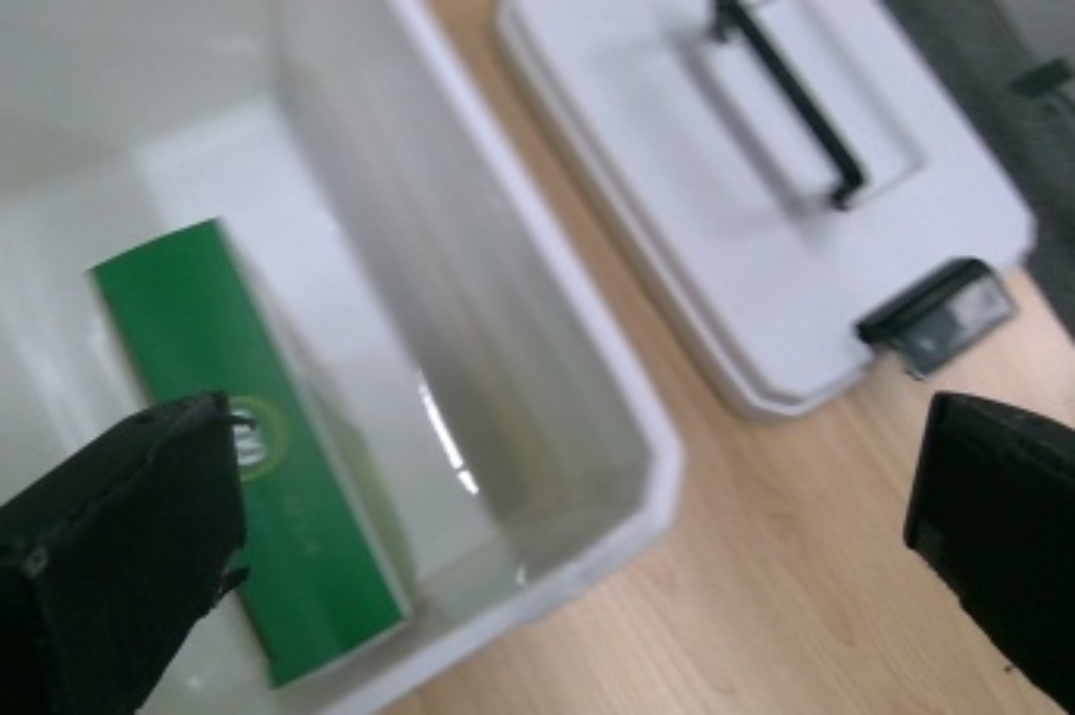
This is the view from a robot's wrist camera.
the black latch est. width ... 3.3 cm.
green box in view ... True.
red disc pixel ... Can't see any red disc.
white bin (x, y) ... (x=623, y=423)
